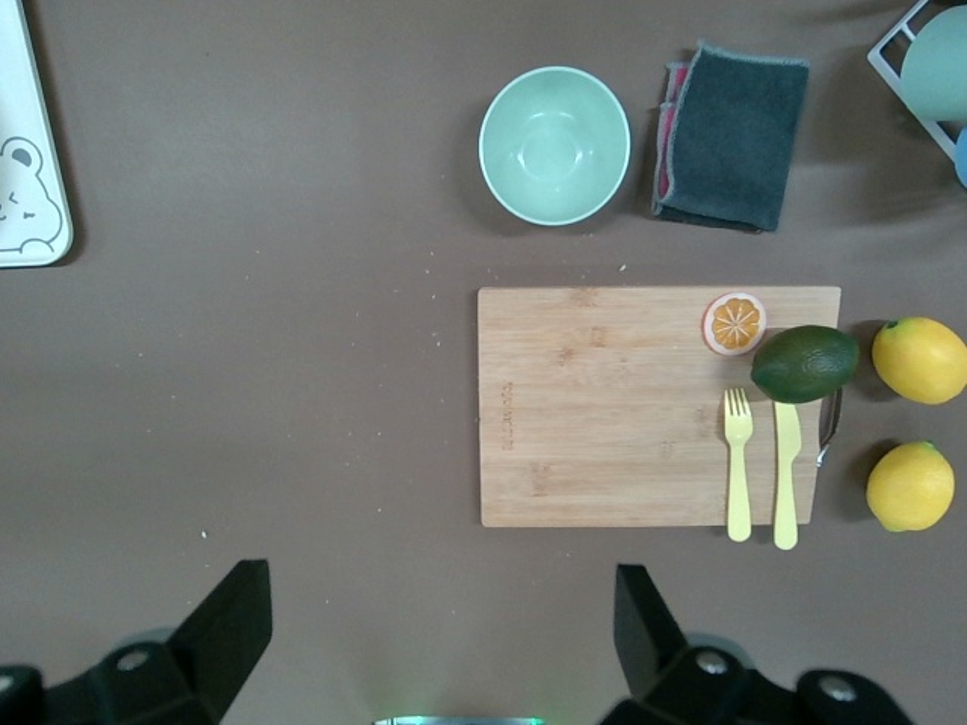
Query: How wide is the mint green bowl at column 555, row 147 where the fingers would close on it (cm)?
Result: Best guess: 12.0 cm.
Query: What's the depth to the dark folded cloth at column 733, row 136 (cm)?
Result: Estimated at 49.2 cm.
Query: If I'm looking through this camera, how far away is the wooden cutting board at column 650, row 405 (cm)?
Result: It's roughly 55.2 cm from the lens.
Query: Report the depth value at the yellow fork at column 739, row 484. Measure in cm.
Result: Around 56.5 cm.
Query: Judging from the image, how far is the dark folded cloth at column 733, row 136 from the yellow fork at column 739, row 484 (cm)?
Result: ~32.0 cm
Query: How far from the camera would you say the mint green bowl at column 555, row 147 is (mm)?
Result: Maybe 501 mm.
